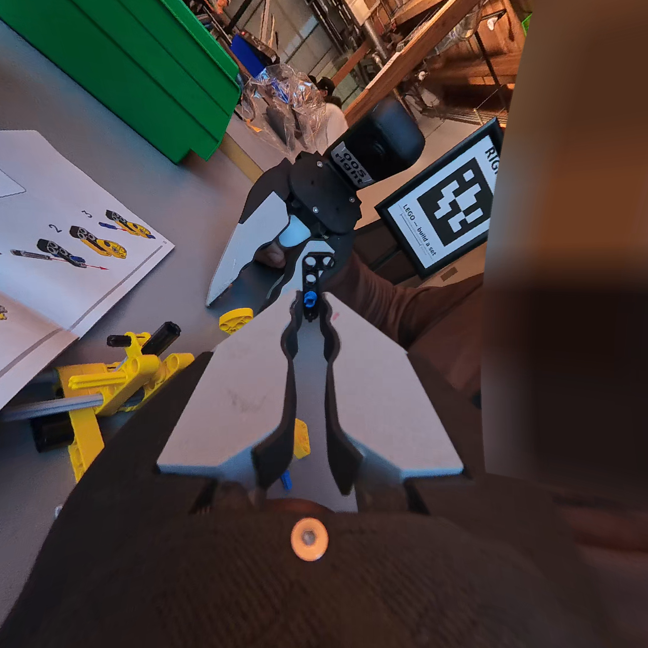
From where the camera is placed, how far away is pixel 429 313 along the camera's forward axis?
1.391 ft

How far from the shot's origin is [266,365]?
0.090 m

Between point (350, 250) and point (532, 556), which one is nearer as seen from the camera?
point (532, 556)

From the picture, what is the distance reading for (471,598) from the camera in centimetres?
4.5

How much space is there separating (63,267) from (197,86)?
0.233 meters

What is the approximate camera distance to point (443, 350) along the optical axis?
1.153 ft

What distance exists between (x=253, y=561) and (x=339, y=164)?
277 mm

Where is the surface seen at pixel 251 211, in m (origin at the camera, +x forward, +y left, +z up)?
(0.230, 0.055, 0.084)

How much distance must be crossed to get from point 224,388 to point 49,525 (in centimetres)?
7.5

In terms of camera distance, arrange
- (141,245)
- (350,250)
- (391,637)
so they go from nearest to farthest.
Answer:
1. (391,637)
2. (141,245)
3. (350,250)

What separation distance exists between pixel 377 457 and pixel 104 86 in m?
0.376

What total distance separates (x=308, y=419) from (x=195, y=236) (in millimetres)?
183

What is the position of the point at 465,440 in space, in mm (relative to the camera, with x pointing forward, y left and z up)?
(71, -32, -26)

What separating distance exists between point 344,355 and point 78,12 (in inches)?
13.81

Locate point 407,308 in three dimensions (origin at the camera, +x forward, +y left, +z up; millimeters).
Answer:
(444, -118, 22)

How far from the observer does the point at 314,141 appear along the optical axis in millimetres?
740

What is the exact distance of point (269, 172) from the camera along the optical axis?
0.789 feet

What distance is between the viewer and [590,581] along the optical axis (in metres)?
0.177

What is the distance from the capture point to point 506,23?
3592 mm

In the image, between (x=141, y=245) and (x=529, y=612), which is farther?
(x=141, y=245)

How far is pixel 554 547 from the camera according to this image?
0.054 metres

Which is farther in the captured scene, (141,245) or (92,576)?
(141,245)

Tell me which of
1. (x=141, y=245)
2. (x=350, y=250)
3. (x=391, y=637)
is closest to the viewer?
(x=391, y=637)
